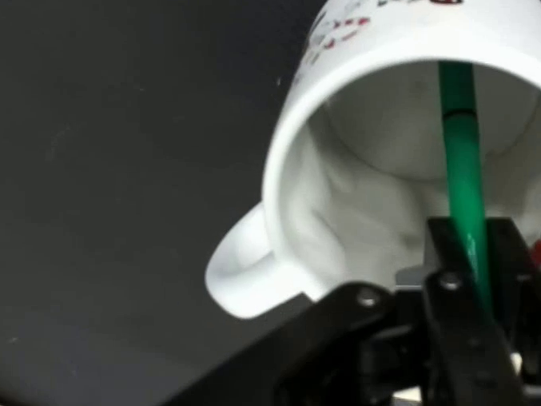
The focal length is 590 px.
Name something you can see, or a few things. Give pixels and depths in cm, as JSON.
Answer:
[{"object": "white mug", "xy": [373, 224], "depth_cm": 20.7}, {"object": "green pen", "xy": [463, 151], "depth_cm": 16.8}]

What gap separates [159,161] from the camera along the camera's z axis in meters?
0.28

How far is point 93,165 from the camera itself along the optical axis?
0.933 feet

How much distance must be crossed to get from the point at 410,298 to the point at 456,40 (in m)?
0.06

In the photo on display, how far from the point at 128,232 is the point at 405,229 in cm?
14.8

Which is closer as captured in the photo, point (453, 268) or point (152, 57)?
point (453, 268)

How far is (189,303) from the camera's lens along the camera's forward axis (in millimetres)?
319

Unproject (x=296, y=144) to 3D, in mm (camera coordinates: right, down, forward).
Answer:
(7, -16, 156)

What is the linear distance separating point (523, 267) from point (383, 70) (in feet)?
0.38

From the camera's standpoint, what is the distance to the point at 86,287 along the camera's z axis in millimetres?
327

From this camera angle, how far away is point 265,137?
258mm

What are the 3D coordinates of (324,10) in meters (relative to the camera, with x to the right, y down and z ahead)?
(0.019, -0.067, 0.202)

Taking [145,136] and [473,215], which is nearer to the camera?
[473,215]

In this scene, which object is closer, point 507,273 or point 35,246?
point 507,273

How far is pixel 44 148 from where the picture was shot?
285mm

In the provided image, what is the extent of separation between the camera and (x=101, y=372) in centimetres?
36.3

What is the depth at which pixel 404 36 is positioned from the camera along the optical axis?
0.12 metres

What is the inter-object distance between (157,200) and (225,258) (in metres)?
0.09
